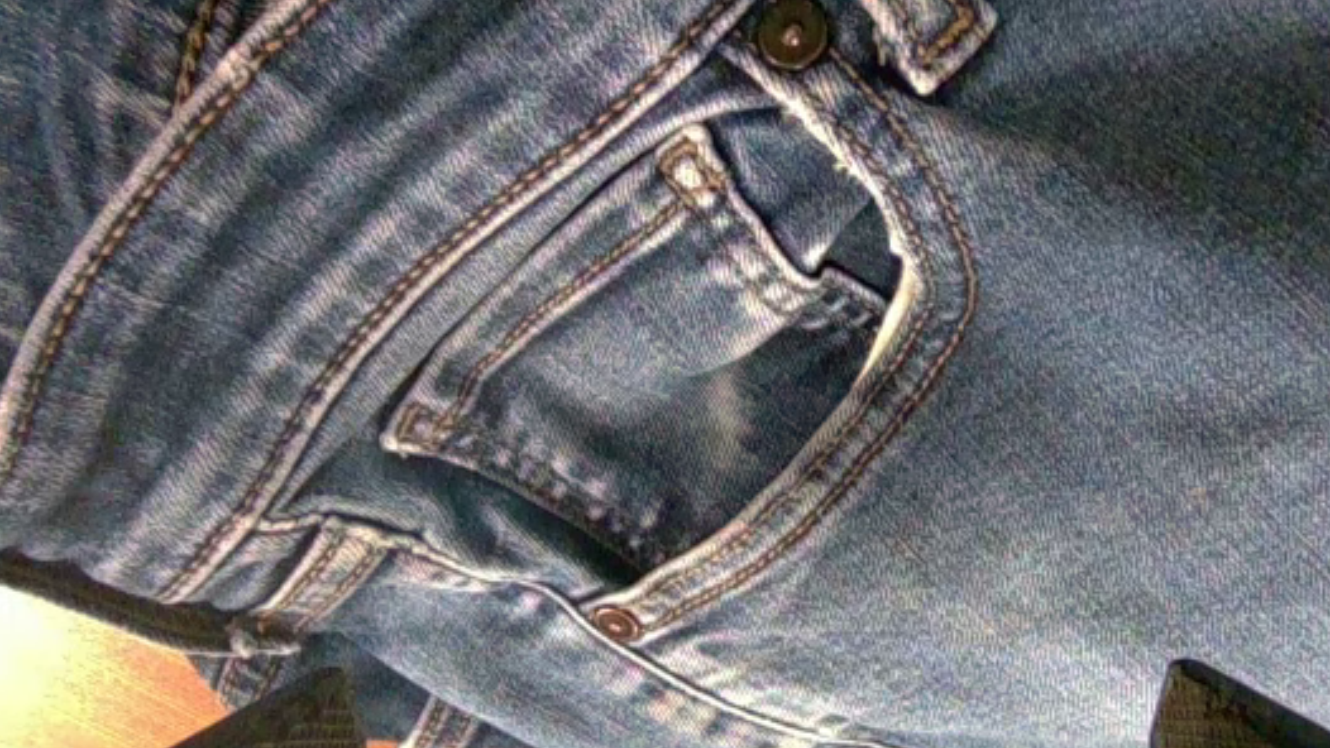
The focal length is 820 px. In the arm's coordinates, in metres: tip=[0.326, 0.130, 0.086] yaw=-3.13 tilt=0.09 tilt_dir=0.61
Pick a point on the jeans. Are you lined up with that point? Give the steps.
Jeans: at (686, 395)
Spot straight below the gripper: (796, 355)
Gap right in the picture ≈ -0.025 m
Gap up in the picture ≈ -0.012 m
Picture right, in the arm's axes = (cos(yaw), sin(yaw)) = (cos(-3.13), sin(-3.13)) = (-1.000, -0.012)
Picture up, in the arm's axes = (-sin(yaw), cos(yaw)) = (0.012, -1.000)
Move = gap right * picture right + gap up * picture up = -0.025 * (-1.000, -0.012) + (-0.012) * (0.012, -1.000) = (0.025, 0.012) m
New position = tip + move = (0.326, 0.130) + (0.025, 0.012) = (0.351, 0.142) m
Length of the move = sqrt(0.025^2 + 0.012^2) = 0.028 m
Lined up (within 0.02 m)? 0.028 >= 0.02, so no
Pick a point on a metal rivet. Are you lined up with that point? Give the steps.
Metal rivet: at (792, 29)
Spot straight below the gripper: (796, 355)
Gap right in the picture ≈ -0.002 m
Gap up in the picture ≈ 0.066 m
Picture right, in the arm's axes = (cos(yaw), sin(yaw)) = (cos(-3.13), sin(-3.13)) = (-1.000, -0.012)
Picture up, in the arm's axes = (-sin(yaw), cos(yaw)) = (0.012, -1.000)
Move = gap right * picture right + gap up * picture up = -0.002 * (-1.000, -0.012) + 0.066 * (0.012, -1.000) = (0.003, -0.066) m
New position = tip + move = (0.326, 0.130) + (0.003, -0.066) = (0.329, 0.064) m
Length of the move = sqrt(0.003^2 + (-0.066)^2) = 0.066 m
Lined up (within 0.02 m)? 0.066 >= 0.02, so no
